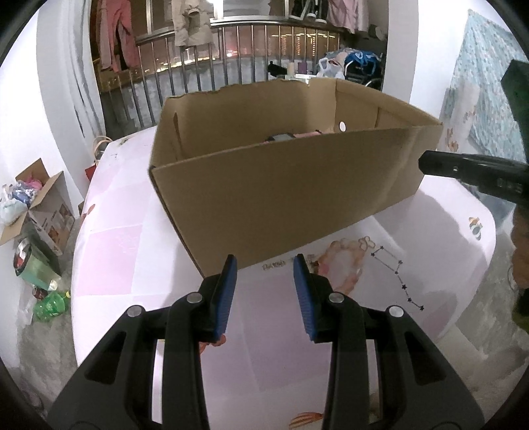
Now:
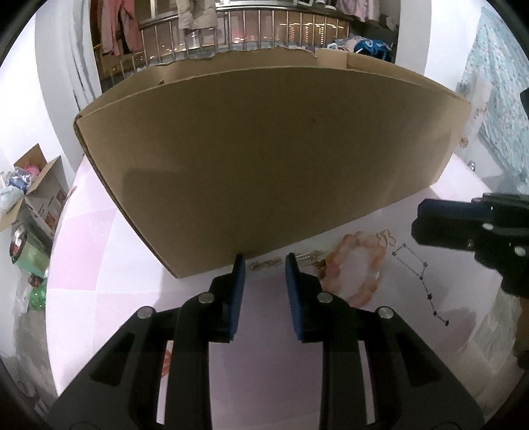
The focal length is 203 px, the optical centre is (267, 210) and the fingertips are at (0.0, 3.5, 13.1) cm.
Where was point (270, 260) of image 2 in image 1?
[276, 262]
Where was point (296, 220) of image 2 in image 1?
[294, 232]
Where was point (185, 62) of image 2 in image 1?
[194, 95]
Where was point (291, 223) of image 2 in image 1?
[290, 234]
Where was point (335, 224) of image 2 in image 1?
[325, 233]
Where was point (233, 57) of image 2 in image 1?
[237, 91]
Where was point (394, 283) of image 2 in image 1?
[373, 277]
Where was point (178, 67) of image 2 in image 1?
[188, 101]
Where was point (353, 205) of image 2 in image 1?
[340, 220]
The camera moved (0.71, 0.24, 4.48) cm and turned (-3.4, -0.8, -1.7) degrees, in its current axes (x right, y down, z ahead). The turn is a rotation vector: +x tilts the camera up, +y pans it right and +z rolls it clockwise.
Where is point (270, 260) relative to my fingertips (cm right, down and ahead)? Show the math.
Same point in image 1: (276, 262)
Lens distortion: small
Without the rotation = (276, 262) rotated by (3.4, 0.8, 1.7) degrees = (277, 250)
Shift in y = 250 - 260 = -10 px
Pixels from centre = 250 - 210 = 40 px
Depth = (focal length * move down - pixels from centre * move ahead) / shift = (203 * 0.24 - 40 * 4.48) / (-10) = (48.72 - 179.2) / (-10) = -130.48 / (-10) = 13.0 cm
Right of the camera = (x - centre x) * depth / focal length = (270 - 267) * 13.0 / 203 = 0.2 cm
Down from the camera = (y - centre y) * depth / focal length = (260 - 210) * 13.0 / 203 = 3.2 cm
Offset = (right, down, depth) - fingertips = (0.2, 3.2, 13.0) - (0.0, 3.5, 13.1) = (0.2, -0.3, -0.1) cm
Between the fingers? yes
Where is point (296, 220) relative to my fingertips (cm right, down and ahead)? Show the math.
Same point in image 1: (294, 232)
Lens distortion: small
Without the rotation = (294, 232) rotated by (3.4, 0.8, 1.7) degrees = (296, 221)
Shift in y = 221 - 220 = 1 px, too small to triangulate
Estimated depth ≈ 11.5 cm
Right of the camera = (x - centre x) * depth / focal length = (296 - 267) * 11.5 / 203 = 1.6 cm
Down from the camera = (y - centre y) * depth / focal length = (220 - 210) * 11.5 / 203 = 0.6 cm
Offset = (right, down, depth) - fingertips = (1.6, 0.6, 11.5) - (0.0, 3.5, 13.1) = (1.6, -2.9, -1.6) cm
Between the fingers? no
